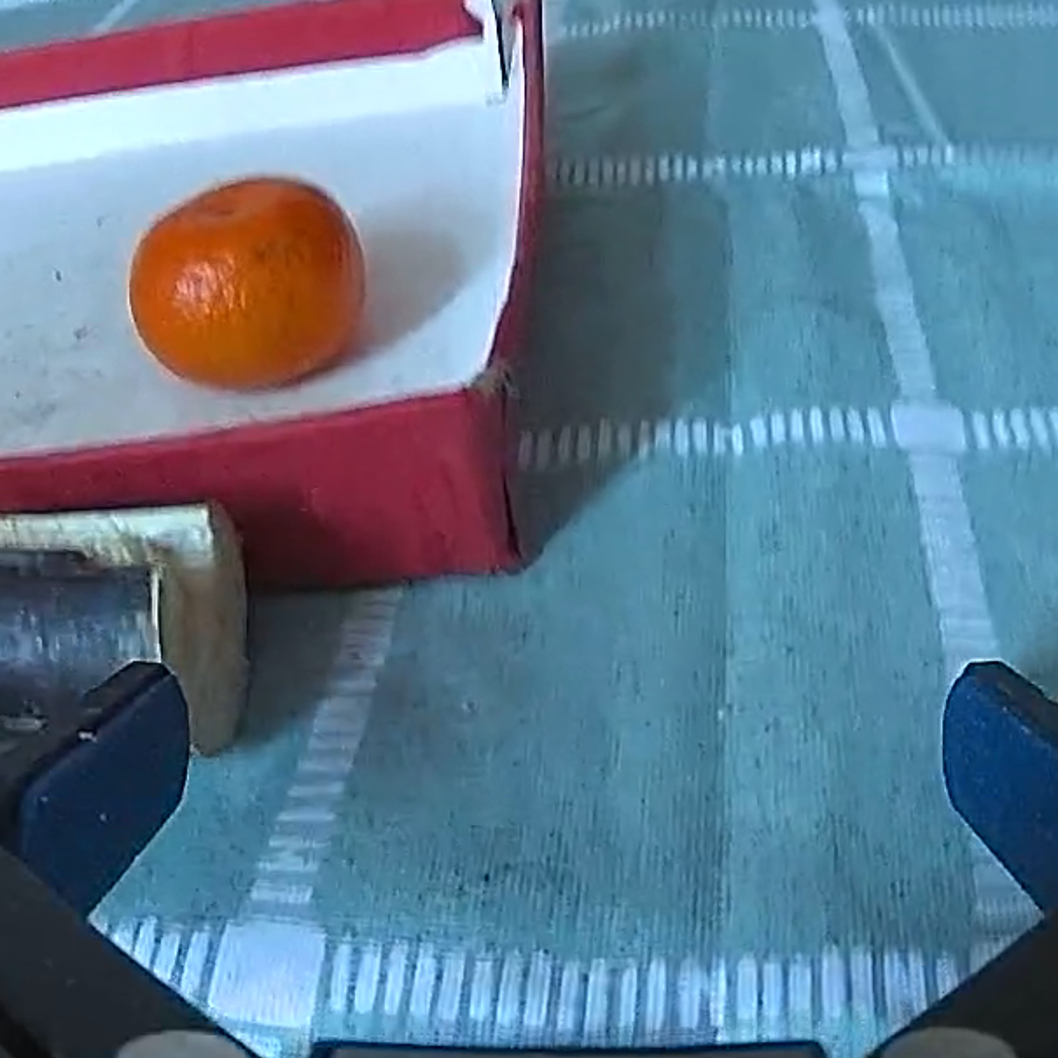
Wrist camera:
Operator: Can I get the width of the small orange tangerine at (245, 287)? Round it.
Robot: Something like 5 cm.
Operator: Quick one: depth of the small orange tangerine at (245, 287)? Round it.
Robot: The depth is 23 cm.
